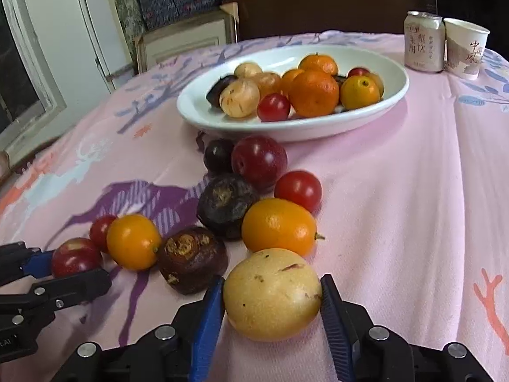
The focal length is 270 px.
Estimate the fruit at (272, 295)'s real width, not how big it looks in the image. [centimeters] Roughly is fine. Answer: Best guess: 4 centimeters.
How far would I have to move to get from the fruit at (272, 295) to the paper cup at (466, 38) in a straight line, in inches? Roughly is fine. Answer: My estimate is 16 inches.
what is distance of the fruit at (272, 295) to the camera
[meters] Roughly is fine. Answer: About 0.10 meters.
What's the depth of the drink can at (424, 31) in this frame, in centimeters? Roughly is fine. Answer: It's 27 centimeters away.
